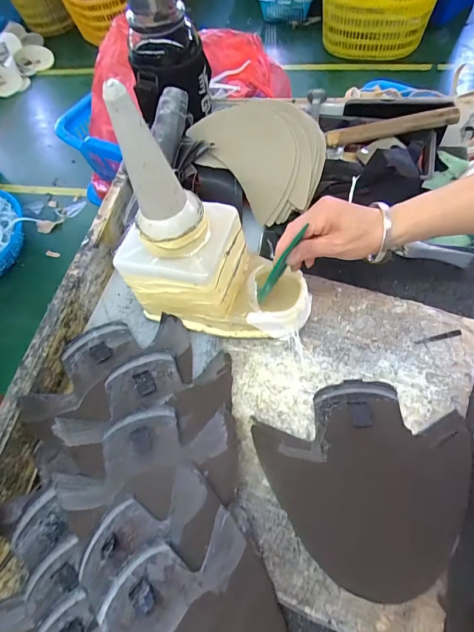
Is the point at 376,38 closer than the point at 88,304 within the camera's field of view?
No

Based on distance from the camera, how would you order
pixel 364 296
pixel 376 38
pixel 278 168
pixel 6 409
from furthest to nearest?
1. pixel 376 38
2. pixel 278 168
3. pixel 364 296
4. pixel 6 409

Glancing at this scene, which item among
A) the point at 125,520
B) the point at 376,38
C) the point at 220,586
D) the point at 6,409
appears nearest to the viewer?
the point at 220,586

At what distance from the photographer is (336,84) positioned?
225.0 centimetres

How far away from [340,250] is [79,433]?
1.167 ft

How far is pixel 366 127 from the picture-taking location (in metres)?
0.570

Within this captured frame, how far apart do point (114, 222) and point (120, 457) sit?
0.334 meters

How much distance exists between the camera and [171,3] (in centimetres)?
44.9

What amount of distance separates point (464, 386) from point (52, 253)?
1762 mm

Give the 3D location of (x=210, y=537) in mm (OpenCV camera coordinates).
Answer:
(-24, 208, 338)

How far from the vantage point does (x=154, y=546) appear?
33.8 cm

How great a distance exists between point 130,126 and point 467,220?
30.3cm

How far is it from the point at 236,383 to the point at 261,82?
0.846 meters

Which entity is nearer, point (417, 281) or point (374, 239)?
point (374, 239)

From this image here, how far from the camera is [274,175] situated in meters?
0.518

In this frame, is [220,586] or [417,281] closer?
[220,586]

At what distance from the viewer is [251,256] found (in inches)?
17.80

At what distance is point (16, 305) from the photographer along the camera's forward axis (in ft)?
5.178

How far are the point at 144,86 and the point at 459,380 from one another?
54.1 cm

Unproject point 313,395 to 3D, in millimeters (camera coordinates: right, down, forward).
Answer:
(85, 89, 398)

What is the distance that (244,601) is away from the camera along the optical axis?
1.043 feet

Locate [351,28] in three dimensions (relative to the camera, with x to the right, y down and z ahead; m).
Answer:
(0.655, -1.635, 2.046)

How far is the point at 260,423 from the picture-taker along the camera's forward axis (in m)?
0.390
